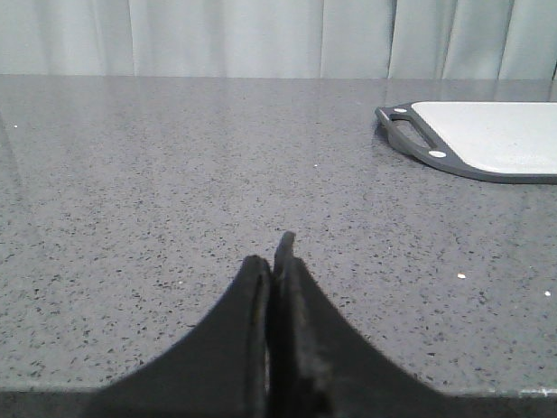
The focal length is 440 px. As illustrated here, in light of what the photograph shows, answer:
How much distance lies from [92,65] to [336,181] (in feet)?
1.845

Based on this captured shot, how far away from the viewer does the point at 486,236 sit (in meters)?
0.292

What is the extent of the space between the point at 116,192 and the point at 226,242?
11.7cm

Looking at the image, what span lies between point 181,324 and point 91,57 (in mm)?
657

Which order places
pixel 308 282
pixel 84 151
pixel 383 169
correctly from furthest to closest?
1. pixel 84 151
2. pixel 383 169
3. pixel 308 282

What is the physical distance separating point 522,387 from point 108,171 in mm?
334

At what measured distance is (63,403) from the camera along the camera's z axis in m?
0.186

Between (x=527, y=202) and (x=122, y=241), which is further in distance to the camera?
(x=527, y=202)

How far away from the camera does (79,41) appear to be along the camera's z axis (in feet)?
2.370

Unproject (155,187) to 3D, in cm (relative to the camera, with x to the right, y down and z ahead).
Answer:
(-9.9, -1.7, 35.6)

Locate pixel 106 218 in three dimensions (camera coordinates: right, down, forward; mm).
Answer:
(-120, 6, 310)

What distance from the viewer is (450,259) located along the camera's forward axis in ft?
0.883

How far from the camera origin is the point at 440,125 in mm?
486

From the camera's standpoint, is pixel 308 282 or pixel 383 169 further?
pixel 383 169

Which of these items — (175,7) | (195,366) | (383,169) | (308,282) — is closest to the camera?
(195,366)

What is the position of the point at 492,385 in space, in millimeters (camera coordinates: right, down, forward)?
(88, 73, 188)

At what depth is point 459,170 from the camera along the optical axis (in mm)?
378

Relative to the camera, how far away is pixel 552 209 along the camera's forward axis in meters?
0.326

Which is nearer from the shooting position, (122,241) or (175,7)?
(122,241)

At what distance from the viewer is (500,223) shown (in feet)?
1.011

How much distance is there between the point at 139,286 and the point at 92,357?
50mm

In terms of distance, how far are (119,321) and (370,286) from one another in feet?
0.429

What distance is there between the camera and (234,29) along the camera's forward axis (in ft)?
2.350
